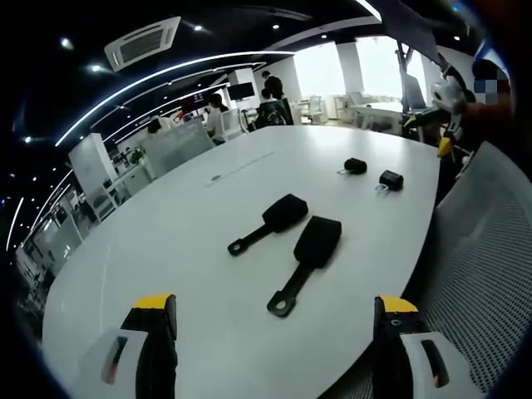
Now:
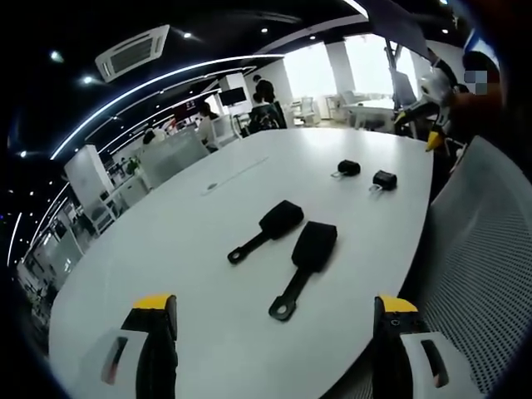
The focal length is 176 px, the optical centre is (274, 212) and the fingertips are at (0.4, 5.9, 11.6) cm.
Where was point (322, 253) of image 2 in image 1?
[326, 249]
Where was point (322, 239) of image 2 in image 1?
[326, 235]
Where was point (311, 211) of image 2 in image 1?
[315, 206]
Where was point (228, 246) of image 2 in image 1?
[229, 238]
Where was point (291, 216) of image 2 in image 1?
[295, 210]
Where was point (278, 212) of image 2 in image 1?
[282, 205]
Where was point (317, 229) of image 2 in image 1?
[321, 224]
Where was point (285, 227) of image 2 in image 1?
[289, 220]
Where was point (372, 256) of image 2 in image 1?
[377, 254]
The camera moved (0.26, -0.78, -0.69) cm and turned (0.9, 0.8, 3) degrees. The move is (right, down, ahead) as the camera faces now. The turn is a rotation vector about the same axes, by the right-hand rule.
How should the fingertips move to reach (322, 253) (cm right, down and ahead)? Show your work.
Same point in image 1: (326, 249)
Lens distortion: small
Corrected for the turn = (326, 249) rotated by (-0.9, -0.8, -3) degrees = (325, 249)
Parallax in y = 249 - 253 = -4 px, too small to triangulate
Estimated depth ≈ 23.1 cm
Right of the camera ≈ 6.6 cm
Down from the camera ≈ 5.7 cm
From the fingertips = (right, down, depth) - fingertips = (6.6, 5.7, 23.1) - (0.4, 5.9, 11.6) = (6.2, -0.2, 11.5) cm
Is that point where the fingertips would close? no
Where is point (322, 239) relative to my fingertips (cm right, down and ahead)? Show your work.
Same point in image 1: (326, 235)
Lens distortion: small
Corrected for the turn = (326, 235) rotated by (-0.9, -0.8, -3) degrees = (325, 235)
Parallax in y = 235 - 239 = -4 px, too small to triangulate
Estimated depth ≈ 24.4 cm
Right of the camera ≈ 6.7 cm
Down from the camera ≈ 3.9 cm
From the fingertips = (right, down, depth) - fingertips = (6.7, 3.9, 24.4) - (0.4, 5.9, 11.6) = (6.3, -2.0, 12.8) cm
Is that point where the fingertips would close? no
